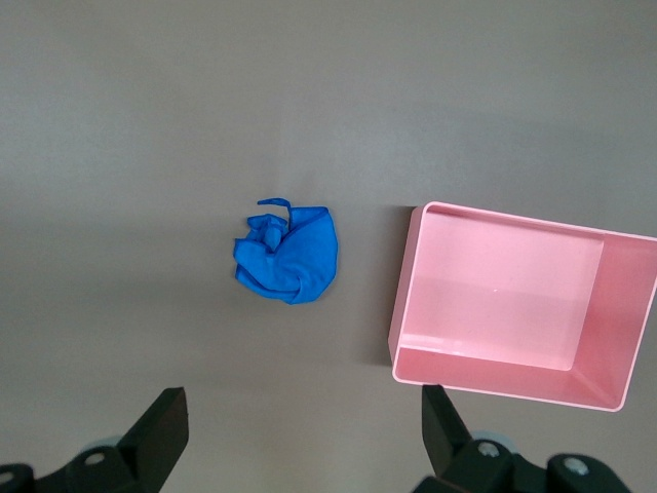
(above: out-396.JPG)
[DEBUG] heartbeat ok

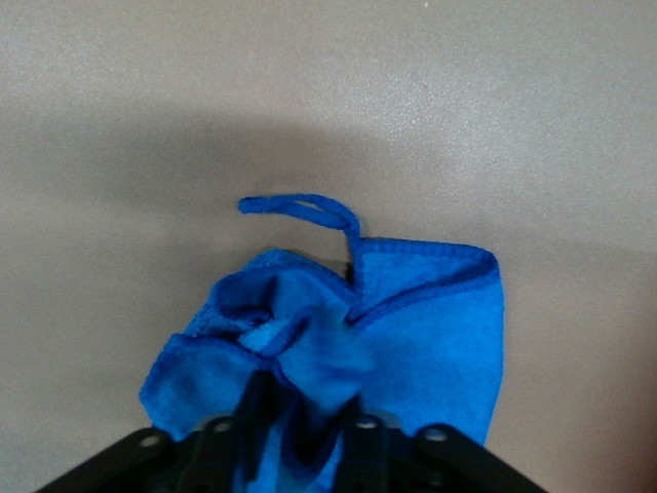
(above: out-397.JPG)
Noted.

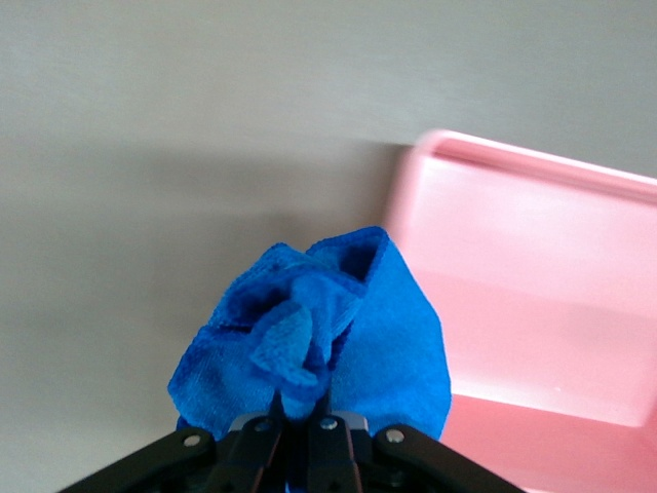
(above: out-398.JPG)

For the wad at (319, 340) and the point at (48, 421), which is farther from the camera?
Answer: point at (48, 421)
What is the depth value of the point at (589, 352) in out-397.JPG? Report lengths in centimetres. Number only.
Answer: 17.2
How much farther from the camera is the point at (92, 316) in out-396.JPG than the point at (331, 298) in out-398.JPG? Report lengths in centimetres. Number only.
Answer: 46.6
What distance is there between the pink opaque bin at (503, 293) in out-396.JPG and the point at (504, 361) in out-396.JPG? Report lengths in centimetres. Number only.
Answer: 11.3
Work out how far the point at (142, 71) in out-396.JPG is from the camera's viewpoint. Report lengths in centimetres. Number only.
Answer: 56.0
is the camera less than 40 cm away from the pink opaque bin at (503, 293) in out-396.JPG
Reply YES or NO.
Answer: NO
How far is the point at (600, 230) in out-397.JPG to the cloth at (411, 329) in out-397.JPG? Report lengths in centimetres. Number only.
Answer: 8.7
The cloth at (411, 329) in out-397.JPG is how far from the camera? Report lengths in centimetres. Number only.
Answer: 14.9
